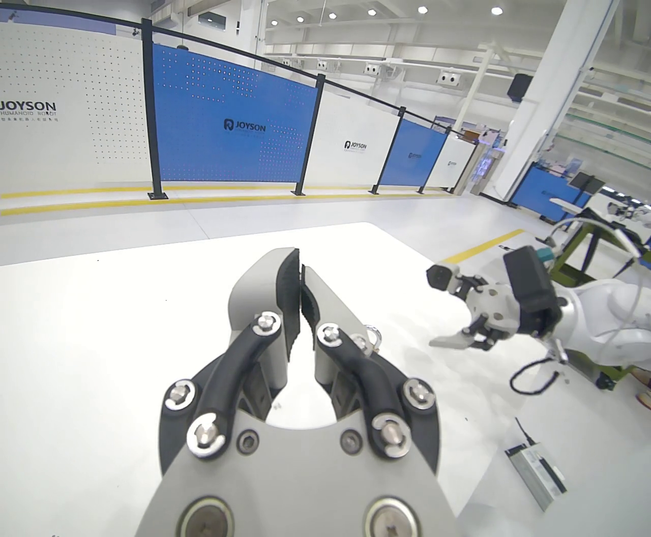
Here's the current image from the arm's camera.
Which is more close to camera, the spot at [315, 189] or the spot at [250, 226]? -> the spot at [250, 226]
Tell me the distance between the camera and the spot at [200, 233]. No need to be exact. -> ~1.7 metres
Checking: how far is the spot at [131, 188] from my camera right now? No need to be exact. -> ~1.9 metres
